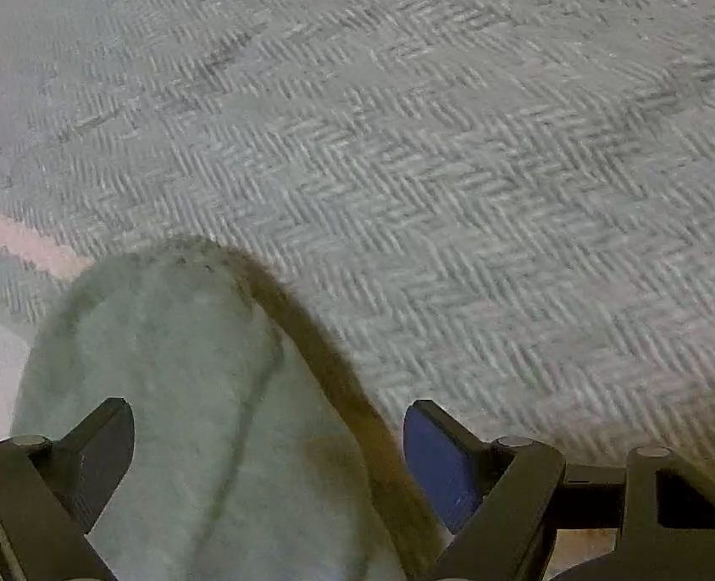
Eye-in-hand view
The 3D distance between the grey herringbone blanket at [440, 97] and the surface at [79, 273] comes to 8 inches.
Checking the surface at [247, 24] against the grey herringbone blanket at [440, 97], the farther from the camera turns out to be the surface at [247, 24].
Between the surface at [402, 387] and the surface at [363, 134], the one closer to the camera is the surface at [402, 387].
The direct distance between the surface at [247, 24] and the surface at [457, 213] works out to 7 inches.
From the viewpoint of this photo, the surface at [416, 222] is 10 inches away.
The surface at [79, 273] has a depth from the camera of 12 inches.
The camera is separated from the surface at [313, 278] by 11 inches.
